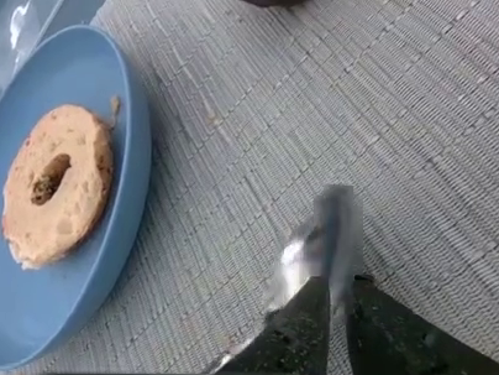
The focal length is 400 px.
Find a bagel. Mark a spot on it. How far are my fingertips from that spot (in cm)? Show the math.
Where the fingertips would meet: pixel (333, 289), depth ≈ 10.9 cm
Bagel: pixel (75, 140), depth ≈ 22.3 cm
Ahead = object depth − fingertip depth = 22.3 − 10.9 = 11.4 cm
Right of the fingertips ≈ -13.5 cm
Down from the fingertips ≈ -6.4 cm
Straight-line distance = √(ahead² + right² + down²) = √(11.4² + (-13.5)² + (-6.4)²) = 18.8 cm
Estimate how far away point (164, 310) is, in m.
0.187
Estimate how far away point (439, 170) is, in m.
0.129
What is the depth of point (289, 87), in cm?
17.3
